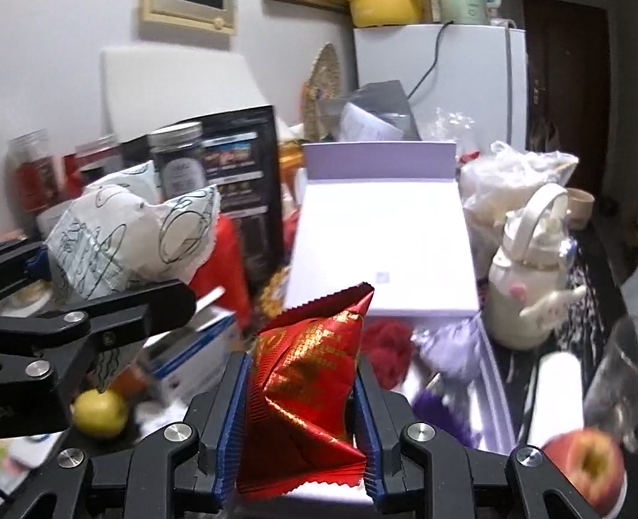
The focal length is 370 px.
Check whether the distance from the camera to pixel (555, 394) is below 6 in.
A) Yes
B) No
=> B)
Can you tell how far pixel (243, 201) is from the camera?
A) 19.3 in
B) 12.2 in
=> A)
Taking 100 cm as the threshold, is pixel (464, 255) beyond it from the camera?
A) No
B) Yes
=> A)
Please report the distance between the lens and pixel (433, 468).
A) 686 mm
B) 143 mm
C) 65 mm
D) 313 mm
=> C)
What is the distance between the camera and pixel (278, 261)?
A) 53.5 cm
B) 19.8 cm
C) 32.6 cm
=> A)
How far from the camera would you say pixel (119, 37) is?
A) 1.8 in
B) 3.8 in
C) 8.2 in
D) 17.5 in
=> D)
